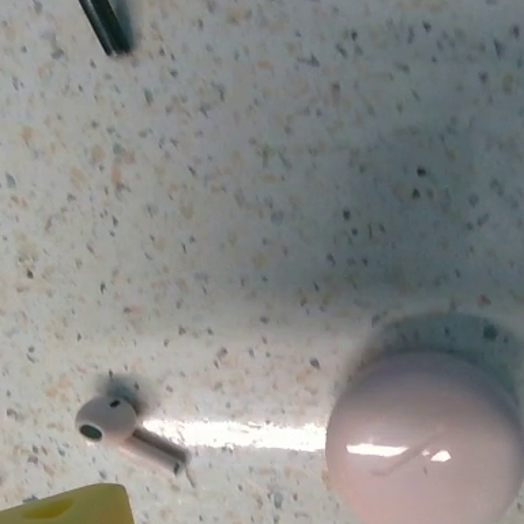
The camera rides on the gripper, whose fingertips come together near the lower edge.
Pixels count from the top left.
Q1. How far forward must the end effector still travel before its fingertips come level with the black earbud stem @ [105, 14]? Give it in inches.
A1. 2.9 inches more.

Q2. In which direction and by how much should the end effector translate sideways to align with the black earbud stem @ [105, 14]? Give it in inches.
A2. That's 2.3 inches left.

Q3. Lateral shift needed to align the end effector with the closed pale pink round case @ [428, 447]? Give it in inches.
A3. Roughly 0.8 inches right.

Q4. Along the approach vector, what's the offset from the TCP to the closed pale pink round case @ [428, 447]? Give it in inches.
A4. That'd be 1.3 inches.

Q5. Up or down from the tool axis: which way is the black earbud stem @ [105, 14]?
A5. The gripper should go up.

